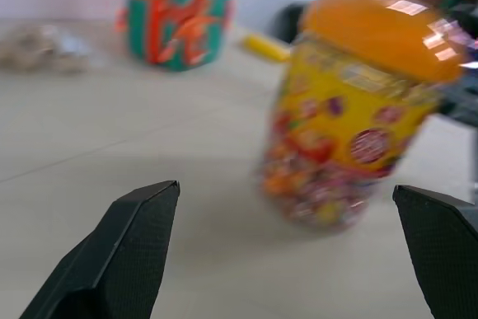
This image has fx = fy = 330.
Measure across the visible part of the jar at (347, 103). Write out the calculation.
Physical span ≈ 12.6 cm
Opposite edges: (288, 61), (408, 146)
Span in the image = √((408 - 288)² + (146 - 61)²) = 147 px
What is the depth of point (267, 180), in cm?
34.3
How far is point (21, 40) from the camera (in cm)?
40.7
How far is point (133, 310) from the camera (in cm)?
6.8
